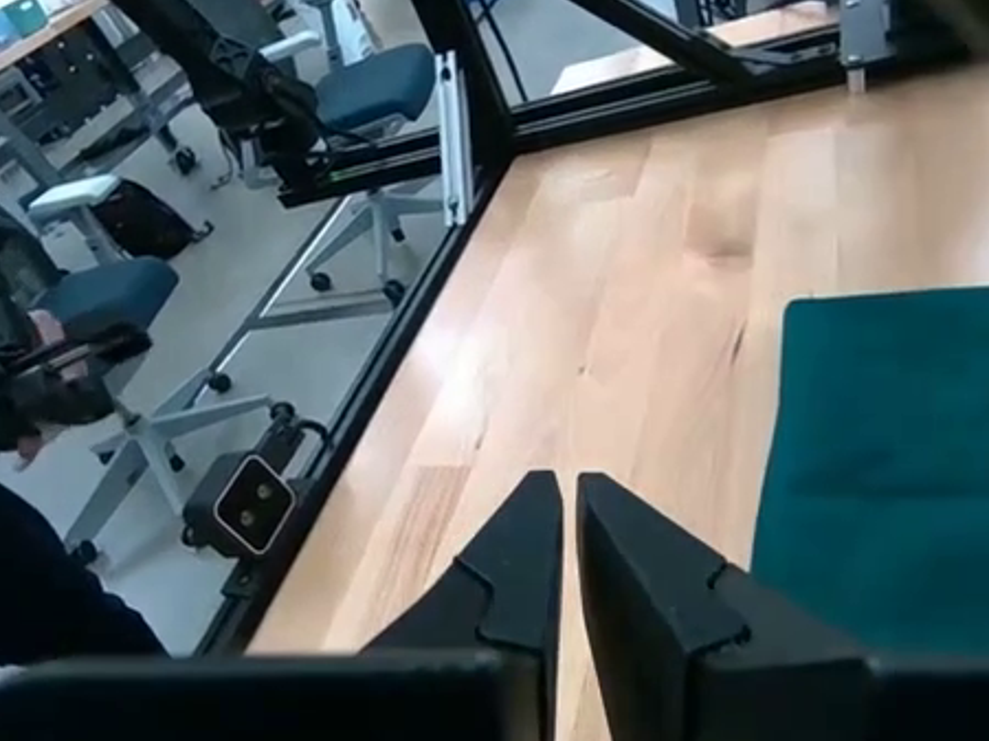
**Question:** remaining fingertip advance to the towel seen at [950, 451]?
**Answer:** 17.1 centimeters.

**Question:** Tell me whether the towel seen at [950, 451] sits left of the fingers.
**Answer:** No.

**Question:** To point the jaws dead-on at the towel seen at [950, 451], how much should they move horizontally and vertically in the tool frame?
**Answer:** 17.3 centimeters to the right, 7.4 centimeters down.

